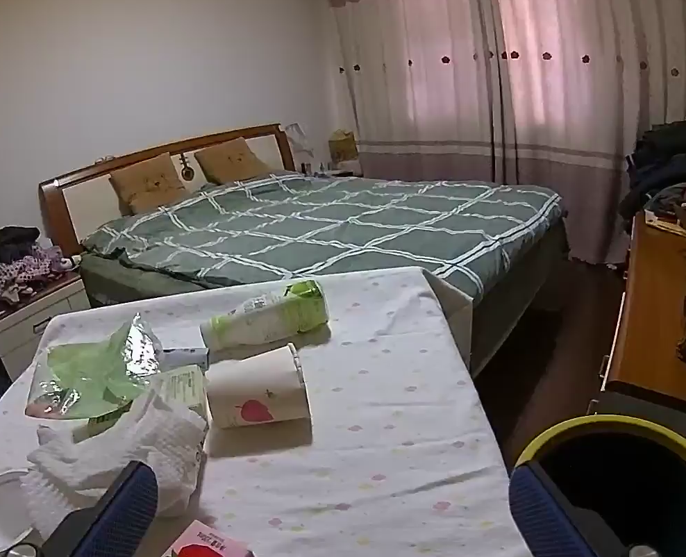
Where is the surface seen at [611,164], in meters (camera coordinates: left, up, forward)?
(-1.766, 0.825, 2.368)

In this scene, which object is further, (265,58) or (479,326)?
(265,58)

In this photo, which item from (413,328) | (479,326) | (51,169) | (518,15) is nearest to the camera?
(413,328)

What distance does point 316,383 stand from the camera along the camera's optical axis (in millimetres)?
417

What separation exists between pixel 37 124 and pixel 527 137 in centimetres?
317.5

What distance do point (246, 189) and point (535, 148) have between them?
2008 millimetres

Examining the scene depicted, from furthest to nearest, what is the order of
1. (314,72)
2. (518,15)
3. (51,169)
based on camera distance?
1. (314,72)
2. (518,15)
3. (51,169)

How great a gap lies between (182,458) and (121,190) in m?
2.45

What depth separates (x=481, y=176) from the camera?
304.2 centimetres

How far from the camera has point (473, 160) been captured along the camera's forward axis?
10.008 feet

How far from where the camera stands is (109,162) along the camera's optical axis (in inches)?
90.08

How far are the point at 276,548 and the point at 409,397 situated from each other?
0.19 m

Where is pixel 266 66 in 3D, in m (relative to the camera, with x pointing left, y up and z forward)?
(0.595, 1.754, 3.144)

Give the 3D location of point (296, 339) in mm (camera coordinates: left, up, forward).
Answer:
(55, -72, 504)

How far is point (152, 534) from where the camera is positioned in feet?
0.82

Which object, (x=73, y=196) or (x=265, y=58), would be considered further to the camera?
(x=265, y=58)

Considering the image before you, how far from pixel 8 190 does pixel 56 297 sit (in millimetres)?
774

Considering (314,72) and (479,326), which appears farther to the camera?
(314,72)

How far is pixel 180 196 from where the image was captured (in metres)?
2.48

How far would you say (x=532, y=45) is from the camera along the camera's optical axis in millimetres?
2470

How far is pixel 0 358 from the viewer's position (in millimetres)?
1579

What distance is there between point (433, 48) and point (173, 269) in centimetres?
265.2

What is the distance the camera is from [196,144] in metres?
2.76
